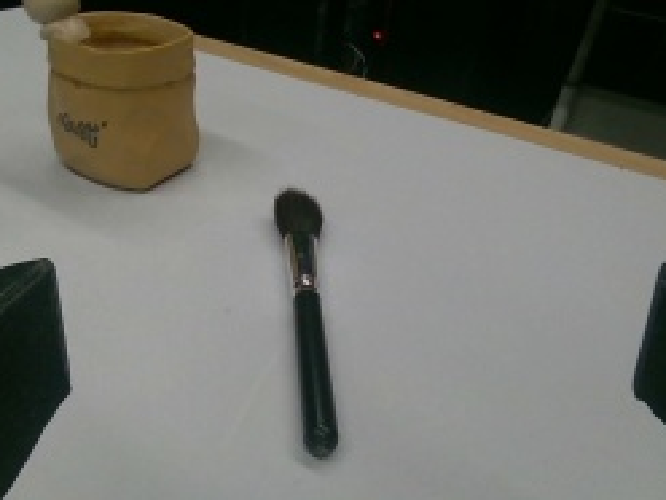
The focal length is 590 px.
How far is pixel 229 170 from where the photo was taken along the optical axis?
35.0 centimetres

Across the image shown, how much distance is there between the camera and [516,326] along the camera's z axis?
10.07 inches

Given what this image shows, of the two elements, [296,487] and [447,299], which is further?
[447,299]

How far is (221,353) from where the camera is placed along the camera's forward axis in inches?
8.81

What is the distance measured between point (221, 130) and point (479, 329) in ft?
0.77

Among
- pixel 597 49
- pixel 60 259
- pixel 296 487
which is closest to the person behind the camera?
pixel 296 487

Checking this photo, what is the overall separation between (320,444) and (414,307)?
9.3 centimetres

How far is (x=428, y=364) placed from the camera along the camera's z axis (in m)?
0.23

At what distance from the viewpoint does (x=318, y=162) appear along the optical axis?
0.37 metres

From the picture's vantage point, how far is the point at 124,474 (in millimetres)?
176

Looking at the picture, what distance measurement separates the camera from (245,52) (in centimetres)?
61.7

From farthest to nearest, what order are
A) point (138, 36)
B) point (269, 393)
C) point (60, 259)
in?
point (138, 36), point (60, 259), point (269, 393)

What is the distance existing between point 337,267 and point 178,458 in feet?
0.41

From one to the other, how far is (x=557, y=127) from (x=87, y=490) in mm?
1639

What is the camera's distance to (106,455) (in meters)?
0.18

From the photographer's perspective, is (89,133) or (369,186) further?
(369,186)

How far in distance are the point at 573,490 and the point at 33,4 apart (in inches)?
12.31

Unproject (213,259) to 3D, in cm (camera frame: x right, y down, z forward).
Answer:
(-5.7, 0.5, 27.5)

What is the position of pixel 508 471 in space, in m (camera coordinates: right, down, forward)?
(0.057, 0.073, 0.192)

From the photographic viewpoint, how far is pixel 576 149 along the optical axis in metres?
0.47

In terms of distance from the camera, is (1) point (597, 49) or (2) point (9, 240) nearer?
(2) point (9, 240)

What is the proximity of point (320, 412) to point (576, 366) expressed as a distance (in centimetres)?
11.2

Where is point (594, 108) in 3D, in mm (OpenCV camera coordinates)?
(683, -368, 1570)
